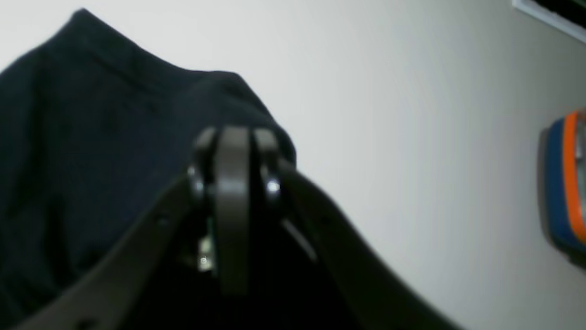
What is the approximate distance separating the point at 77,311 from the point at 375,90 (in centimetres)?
25.7

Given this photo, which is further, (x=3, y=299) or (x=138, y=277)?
(x=3, y=299)

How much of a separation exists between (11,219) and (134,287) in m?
0.12

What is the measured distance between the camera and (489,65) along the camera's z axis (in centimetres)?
34.9

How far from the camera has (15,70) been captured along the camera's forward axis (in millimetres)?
176

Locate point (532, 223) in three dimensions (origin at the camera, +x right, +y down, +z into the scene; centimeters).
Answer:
(17.6, 4.4, 30.8)

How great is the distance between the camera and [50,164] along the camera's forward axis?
16.1cm

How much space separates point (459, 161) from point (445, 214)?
0.04m

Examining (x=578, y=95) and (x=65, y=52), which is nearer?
(x=65, y=52)

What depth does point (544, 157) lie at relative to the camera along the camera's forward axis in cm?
33.2

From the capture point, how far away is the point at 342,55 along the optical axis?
28.1cm

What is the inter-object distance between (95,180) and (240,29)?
0.14m

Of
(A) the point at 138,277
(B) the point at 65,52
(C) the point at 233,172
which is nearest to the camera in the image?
(A) the point at 138,277

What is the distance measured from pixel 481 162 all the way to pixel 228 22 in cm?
20.8

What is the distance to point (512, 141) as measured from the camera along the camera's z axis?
0.33 meters

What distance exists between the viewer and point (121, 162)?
174mm

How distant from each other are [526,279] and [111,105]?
0.962 ft

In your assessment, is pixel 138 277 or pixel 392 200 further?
pixel 392 200

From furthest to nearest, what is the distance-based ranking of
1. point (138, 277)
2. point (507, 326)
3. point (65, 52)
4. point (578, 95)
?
point (578, 95) → point (507, 326) → point (65, 52) → point (138, 277)

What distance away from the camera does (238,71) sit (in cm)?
23.8

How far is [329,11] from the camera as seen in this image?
0.949ft

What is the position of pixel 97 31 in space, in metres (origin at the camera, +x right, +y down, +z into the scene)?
(-0.107, -0.073, 0.202)

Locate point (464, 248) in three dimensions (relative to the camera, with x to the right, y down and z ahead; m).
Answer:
(0.113, 0.057, 0.272)
